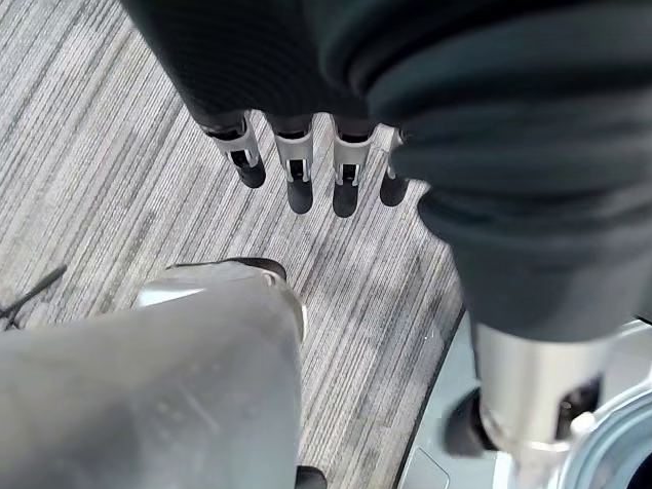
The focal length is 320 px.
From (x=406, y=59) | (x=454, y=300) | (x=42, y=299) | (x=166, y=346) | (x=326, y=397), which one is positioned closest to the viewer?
(x=406, y=59)

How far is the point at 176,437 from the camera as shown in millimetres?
112

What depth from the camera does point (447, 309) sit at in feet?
1.952

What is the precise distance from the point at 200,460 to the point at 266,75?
127 millimetres

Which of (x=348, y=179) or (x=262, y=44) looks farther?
(x=348, y=179)

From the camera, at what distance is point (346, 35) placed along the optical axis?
0.056 m

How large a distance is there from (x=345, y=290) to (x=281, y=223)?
15.3cm

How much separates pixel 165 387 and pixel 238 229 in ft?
1.238

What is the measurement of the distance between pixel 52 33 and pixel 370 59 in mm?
557

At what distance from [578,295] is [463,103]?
4.1cm

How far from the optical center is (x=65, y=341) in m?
0.123

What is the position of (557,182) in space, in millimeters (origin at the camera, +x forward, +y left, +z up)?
(50, -36, 10)

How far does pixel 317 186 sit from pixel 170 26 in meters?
0.463

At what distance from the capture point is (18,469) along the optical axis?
0.076 meters

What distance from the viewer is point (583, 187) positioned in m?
0.049

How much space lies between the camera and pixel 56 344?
120mm

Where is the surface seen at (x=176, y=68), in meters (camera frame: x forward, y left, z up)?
(0.077, 0.034, 0.040)

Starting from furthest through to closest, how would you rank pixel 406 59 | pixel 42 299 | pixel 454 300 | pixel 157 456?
pixel 454 300, pixel 42 299, pixel 157 456, pixel 406 59

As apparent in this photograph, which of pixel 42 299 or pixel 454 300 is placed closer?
pixel 42 299

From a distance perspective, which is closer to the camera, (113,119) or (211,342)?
(211,342)

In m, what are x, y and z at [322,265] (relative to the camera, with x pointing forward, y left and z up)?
(0.524, 0.004, -0.035)

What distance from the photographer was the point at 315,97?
7.9 centimetres

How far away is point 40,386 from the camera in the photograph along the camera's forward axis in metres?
0.098
